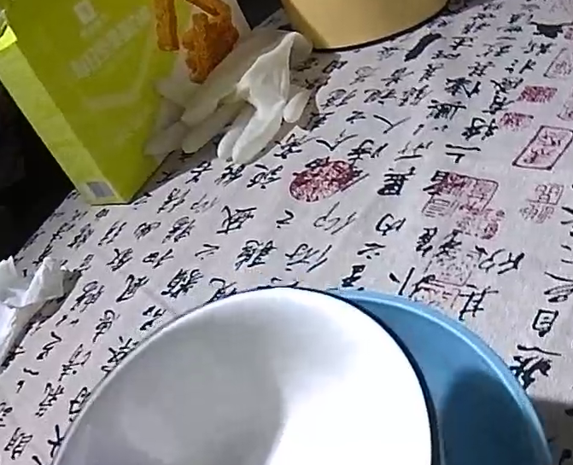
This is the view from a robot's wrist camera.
Query: Need to know if the surface at (46, 410) is further from the camera than the surface at (469, 265).
Result: yep
Query: So how far away from us is the surface at (306, 24) in this picture in cm?
Result: 54.4
Query: How long would a straight line from the surface at (47, 56) to the surface at (55, 433) be in cm?
Result: 25.0
